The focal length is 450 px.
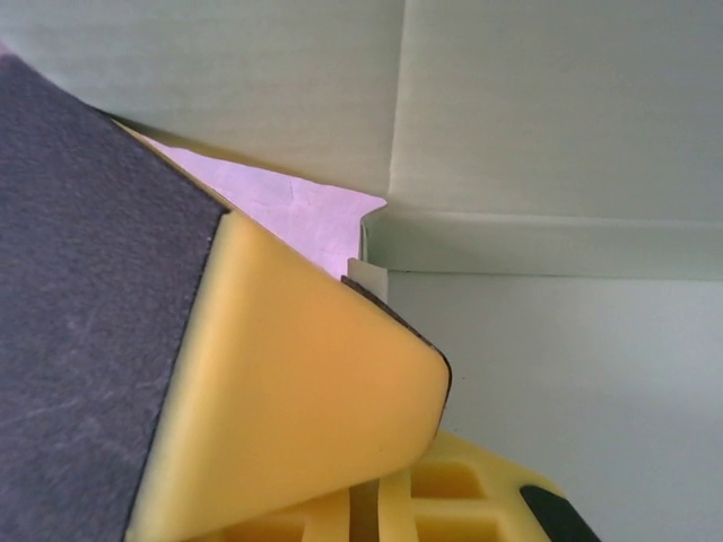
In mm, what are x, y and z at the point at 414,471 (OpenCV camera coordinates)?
(9, 31, 69)

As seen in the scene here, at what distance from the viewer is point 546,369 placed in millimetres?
221

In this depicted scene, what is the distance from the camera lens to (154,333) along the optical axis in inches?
1.76

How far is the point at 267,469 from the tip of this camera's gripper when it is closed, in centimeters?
4.9

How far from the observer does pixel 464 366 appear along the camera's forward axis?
22.4 centimetres

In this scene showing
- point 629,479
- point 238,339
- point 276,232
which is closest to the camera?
point 238,339

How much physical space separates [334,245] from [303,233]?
2.9cm

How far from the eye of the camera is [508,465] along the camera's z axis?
0.068m

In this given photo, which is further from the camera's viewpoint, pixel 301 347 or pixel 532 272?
pixel 532 272

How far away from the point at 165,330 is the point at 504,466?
5.3cm

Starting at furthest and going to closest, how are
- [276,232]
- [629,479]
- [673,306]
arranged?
[276,232]
[673,306]
[629,479]

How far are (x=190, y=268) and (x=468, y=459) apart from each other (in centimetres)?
5.2

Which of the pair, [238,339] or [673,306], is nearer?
[238,339]

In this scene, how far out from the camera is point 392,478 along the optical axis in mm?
64

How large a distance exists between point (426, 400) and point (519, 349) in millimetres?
179

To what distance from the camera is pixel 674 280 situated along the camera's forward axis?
0.229 metres

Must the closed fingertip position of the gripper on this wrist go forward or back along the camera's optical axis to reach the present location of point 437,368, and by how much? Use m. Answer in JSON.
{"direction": "back", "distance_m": 0.030}

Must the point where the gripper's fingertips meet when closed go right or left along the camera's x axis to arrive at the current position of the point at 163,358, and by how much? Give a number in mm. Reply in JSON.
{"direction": "left", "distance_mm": 21}

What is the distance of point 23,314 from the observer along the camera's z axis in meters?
0.046

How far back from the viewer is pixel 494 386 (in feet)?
0.723

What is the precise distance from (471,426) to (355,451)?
180 mm

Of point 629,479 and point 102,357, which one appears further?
point 629,479

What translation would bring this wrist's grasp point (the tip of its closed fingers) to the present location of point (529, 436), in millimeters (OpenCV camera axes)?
(81, 43, 118)

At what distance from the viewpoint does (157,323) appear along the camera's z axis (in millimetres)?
45

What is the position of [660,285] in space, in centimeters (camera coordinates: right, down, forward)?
(15.9, 0.7, 22.9)

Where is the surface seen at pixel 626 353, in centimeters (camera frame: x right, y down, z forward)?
(13.5, 4.1, 22.0)

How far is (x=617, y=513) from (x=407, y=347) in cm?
20.5
